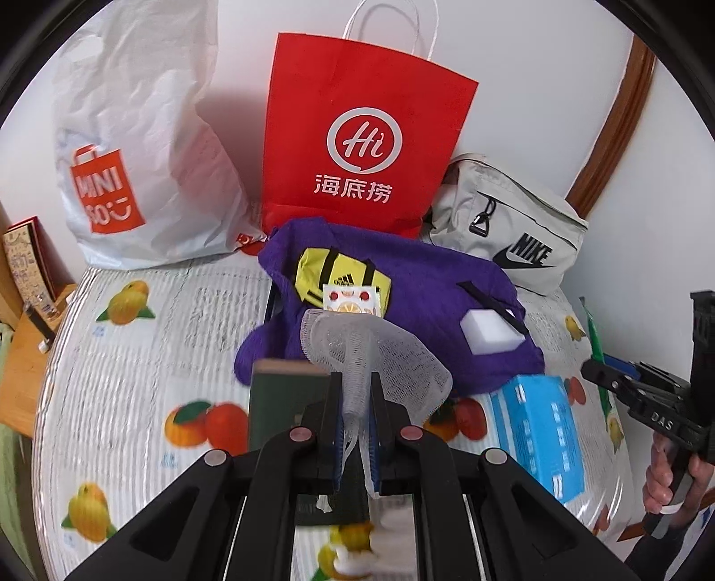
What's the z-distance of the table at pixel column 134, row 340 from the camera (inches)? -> 8.8 in.
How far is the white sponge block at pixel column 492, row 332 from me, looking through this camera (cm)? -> 30.4 cm.
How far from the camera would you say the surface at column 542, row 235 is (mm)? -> 373 mm.
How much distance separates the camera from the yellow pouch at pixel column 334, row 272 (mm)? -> 306 mm.
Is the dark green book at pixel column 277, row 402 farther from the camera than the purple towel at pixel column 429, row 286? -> No.
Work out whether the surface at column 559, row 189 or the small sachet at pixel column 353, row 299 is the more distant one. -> The surface at column 559, row 189.
